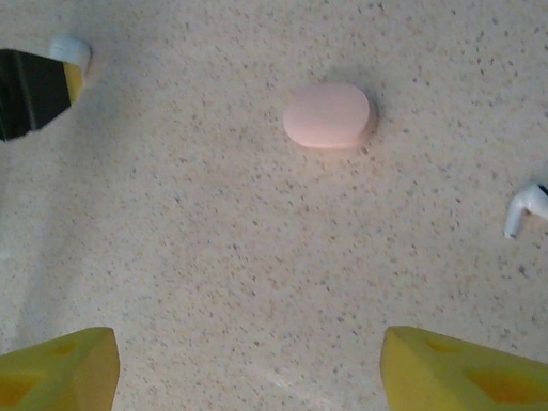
Robot, how far forward along the gripper's pointing direction is the white stemmed earbud from your fingertips? Answer: 0.121 m
What lateral offset separates the white stemmed earbud from the gripper's fingertips? Answer: right: 0.148 m
